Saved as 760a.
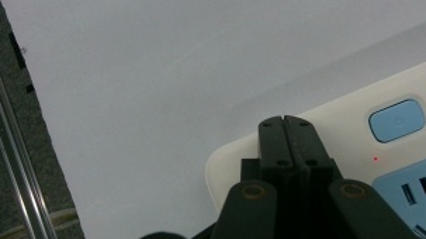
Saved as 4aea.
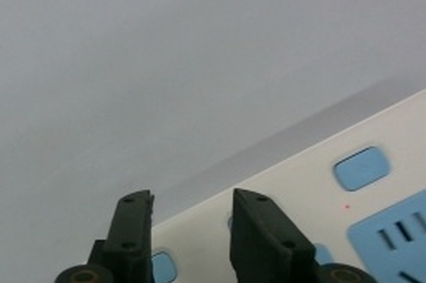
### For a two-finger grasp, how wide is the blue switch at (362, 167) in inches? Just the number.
0.5

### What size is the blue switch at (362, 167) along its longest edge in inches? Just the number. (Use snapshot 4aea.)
0.7

